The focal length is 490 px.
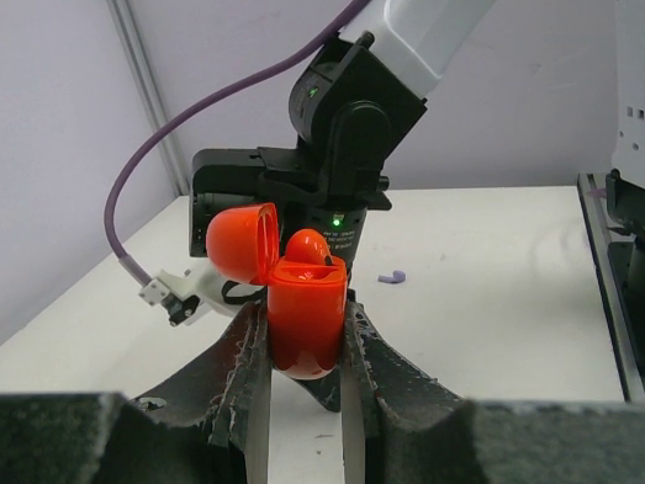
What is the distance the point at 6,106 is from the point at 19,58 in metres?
0.074

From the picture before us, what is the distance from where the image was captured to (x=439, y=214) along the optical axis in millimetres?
710

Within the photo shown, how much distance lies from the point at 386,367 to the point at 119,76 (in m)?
0.885

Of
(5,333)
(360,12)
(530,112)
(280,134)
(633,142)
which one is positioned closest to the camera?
(360,12)

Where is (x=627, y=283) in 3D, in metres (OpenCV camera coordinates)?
(0.305, 0.042, 0.488)

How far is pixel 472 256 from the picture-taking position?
0.605 m

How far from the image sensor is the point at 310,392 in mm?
424

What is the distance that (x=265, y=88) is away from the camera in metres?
0.835

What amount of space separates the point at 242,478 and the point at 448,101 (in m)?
0.756

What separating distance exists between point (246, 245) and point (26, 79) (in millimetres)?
715

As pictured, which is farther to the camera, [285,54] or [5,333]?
[285,54]

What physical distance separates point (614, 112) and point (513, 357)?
0.447m

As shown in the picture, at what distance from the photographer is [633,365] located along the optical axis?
1.384 feet

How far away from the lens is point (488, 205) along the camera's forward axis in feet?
2.331

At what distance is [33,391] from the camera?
20.55 inches

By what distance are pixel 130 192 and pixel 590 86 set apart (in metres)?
0.754

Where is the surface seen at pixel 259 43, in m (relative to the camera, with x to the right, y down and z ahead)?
(-0.104, -0.326, 0.800)

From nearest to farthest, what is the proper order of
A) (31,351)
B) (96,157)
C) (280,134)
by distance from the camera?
(31,351) < (96,157) < (280,134)

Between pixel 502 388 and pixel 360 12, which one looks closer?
pixel 360 12

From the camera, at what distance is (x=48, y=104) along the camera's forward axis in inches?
27.67

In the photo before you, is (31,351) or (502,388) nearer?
(502,388)

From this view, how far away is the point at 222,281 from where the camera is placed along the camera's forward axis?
1.223ft

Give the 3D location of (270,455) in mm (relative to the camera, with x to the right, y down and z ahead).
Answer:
(-44, 180, 401)
